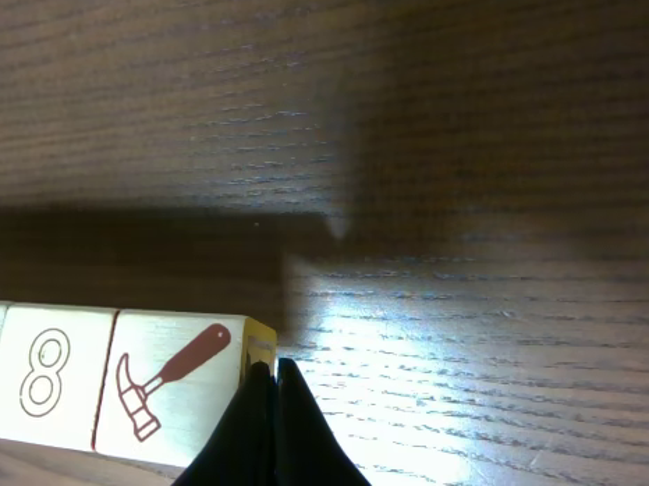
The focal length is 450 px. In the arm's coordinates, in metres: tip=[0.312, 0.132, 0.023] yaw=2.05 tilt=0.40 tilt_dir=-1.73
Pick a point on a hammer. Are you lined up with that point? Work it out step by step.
Hammer: at (210, 341)
Where the gripper would land: (299, 336)
Gap right in the picture ≈ -0.011 m
Gap up in the picture ≈ 0.012 m
Picture right, in the arm's axes = (cos(yaw), sin(yaw)) = (cos(2.05), sin(2.05)) = (-0.461, 0.887)
Picture up, in the arm's axes = (-sin(yaw), cos(yaw)) = (-0.887, -0.461)
Move = gap right × picture right + gap up × picture up = -0.011 × (-0.461, 0.887) + 0.012 × (-0.887, -0.461) = (-0.006, -0.015) m
New position = tip + move = (0.312, 0.132) + (-0.006, -0.015) = (0.306, 0.117) m
Distance to move = √((-0.006)² + (-0.015)²) = 0.016 m
Lined up (within 0.02 m)? 0.016 < 0.02, so yes
